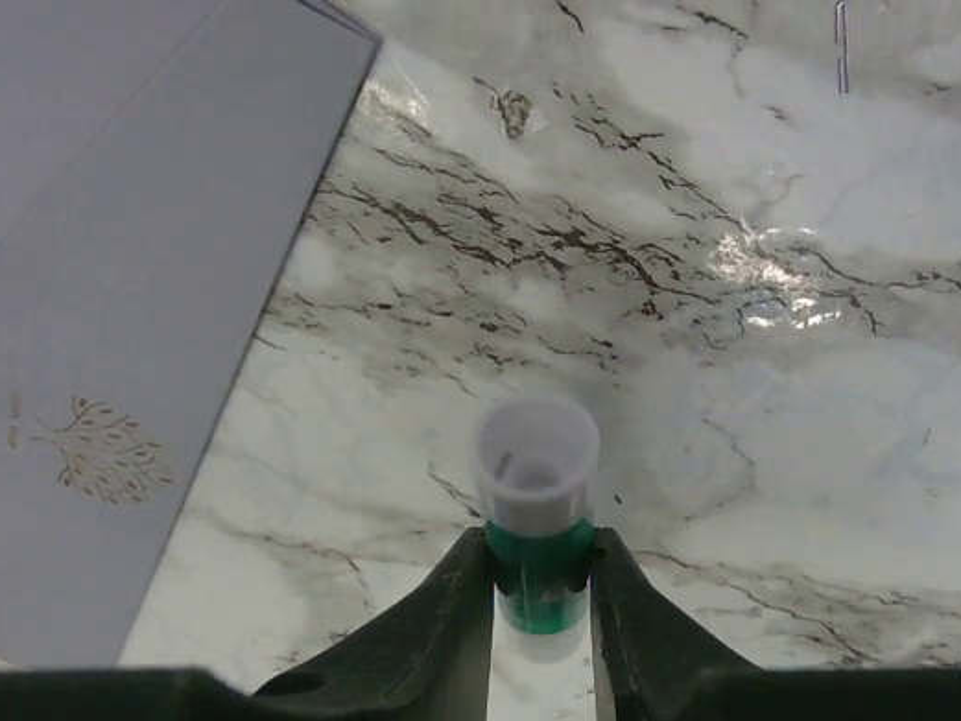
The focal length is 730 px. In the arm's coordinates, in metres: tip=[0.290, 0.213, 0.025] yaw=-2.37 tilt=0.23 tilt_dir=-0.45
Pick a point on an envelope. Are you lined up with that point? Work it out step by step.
Envelope: pixel (155, 133)
Going straight down, the gripper lands at: (543, 542)
Gap right in the picture ≈ -0.060 m
Gap up in the picture ≈ 0.077 m
Picture right, in the arm's axes = (cos(yaw), sin(yaw)) = (cos(-2.37), sin(-2.37)) = (-0.717, -0.697)
Picture up, in the arm's axes = (-sin(yaw), cos(yaw)) = (0.697, -0.717)
Move = gap right · picture right + gap up · picture up = -0.060 · (-0.717, -0.697) + 0.077 · (0.697, -0.717) = (0.097, -0.013) m
New position = tip + move = (0.290, 0.213) + (0.097, -0.013) = (0.387, 0.200) m
Distance to move = √(0.097² + (-0.013)²) = 0.098 m
Lined up (within 0.02 m)? 0.098 ≥ 0.02, so no
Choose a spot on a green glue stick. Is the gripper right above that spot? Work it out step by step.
Green glue stick: pixel (524, 515)
Going straight down, the gripper lands at: (543, 542)
Gap right in the picture ≈ 0.000 m
Gap up in the picture ≈ 0.029 m
Picture right, in the arm's axes = (cos(yaw), sin(yaw)) = (cos(-2.37), sin(-2.37)) = (-0.717, -0.697)
Picture up, in the arm's axes = (-sin(yaw), cos(yaw)) = (0.697, -0.717)
Move = gap right · picture right + gap up · picture up = 0.000 · (-0.717, -0.697) + 0.029 · (0.697, -0.717) = (0.020, -0.021) m
New position = tip + move = (0.290, 0.213) + (0.020, -0.021) = (0.310, 0.192) m
Distance to move = √(0.020² + (-0.021)²) = 0.029 m
Lined up (within 0.02 m)? 0.029 ≥ 0.02, so no
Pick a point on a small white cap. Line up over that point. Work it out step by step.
Small white cap: pixel (554, 474)
Going straight down, the gripper lands at: (543, 542)
Gap right in the picture ≈ 0.005 m
Gap up in the picture ≈ 0.034 m
Picture right, in the arm's axes = (cos(yaw), sin(yaw)) = (cos(-2.37), sin(-2.37)) = (-0.717, -0.697)
Picture up, in the arm's axes = (-sin(yaw), cos(yaw)) = (0.697, -0.717)
Move = gap right · picture right + gap up · picture up = 0.005 · (-0.717, -0.697) + 0.034 · (0.697, -0.717) = (0.020, -0.028) m
New position = tip + move = (0.290, 0.213) + (0.020, -0.028) = (0.310, 0.185) m
Distance to move = √(0.020² + (-0.028)²) = 0.034 m
Lined up to begin with (within 0.02 m)? 0.034 ≥ 0.02, so no
